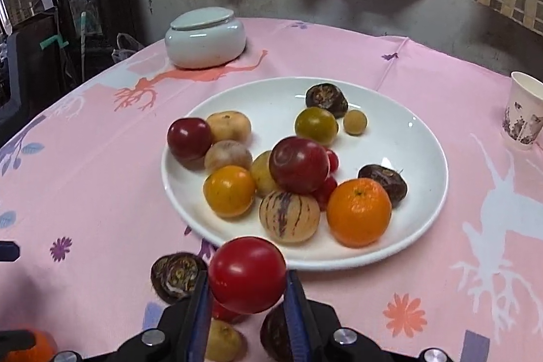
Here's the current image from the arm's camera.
What gripper opening do I need for the red cherry tomato at column 247, row 272 in cm? Answer in JSON.
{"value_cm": 2.9}
Which one is more distant from the lens: the wide white ceramic plate at column 397, row 140 or the red cherry tomato at column 247, row 272? Answer in JSON.
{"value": "wide white ceramic plate"}
